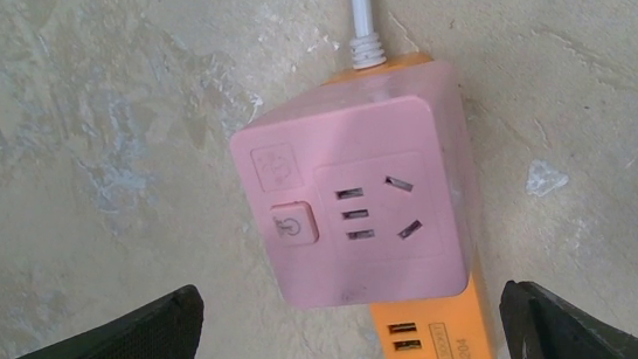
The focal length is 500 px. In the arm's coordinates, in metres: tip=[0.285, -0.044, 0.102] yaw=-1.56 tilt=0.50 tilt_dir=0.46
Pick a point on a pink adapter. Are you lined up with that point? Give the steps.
Pink adapter: at (353, 158)
Going straight down, the gripper lands at: (361, 289)
Error right in the picture ≈ -0.001 m
Error up in the picture ≈ 0.041 m
Picture right, in the arm's axes = (cos(yaw), sin(yaw)) = (cos(-1.56), sin(-1.56)) = (0.011, -1.000)
Picture up, in the arm's axes = (-sin(yaw), cos(yaw)) = (1.000, 0.011)
Move = error right × picture right + error up × picture up = -0.001 × (0.011, -1.000) + 0.041 × (1.000, 0.011) = (0.041, 0.001) m
New position = tip + move = (0.285, -0.044) + (0.041, 0.001) = (0.326, -0.043) m
Length of the move = √(0.041² + 0.001²) = 0.041 m
Lined up (within 0.02 m)? 0.041 ≥ 0.02, so no
